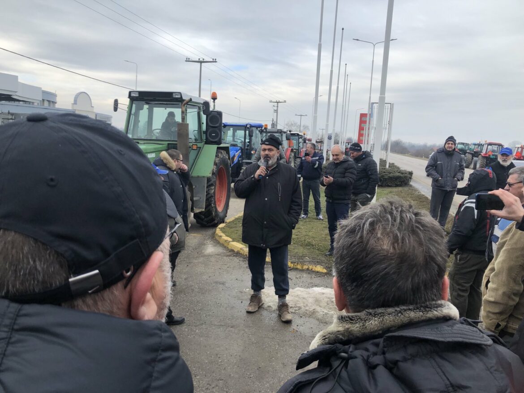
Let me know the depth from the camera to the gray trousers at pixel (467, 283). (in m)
The camera is 4.82m from the gray trousers at pixel (467, 283).

